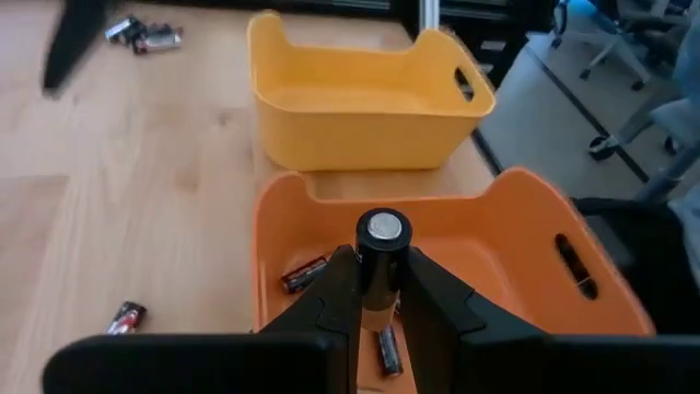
Give an estimate of the distance between pixel 198,247 and the dark battery @ 382,256. (in centimetres) Answer in JSON.
Answer:
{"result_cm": 21}
how far is pixel 634,58 from pixel 544,72 in real life
(in centimetres) Answer in JSON.
Answer:
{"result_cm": 68}
Find the distance between the dark battery @ 382,256 and the camera. (in centimetres) Answer in JSON.
Answer:
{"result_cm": 9}
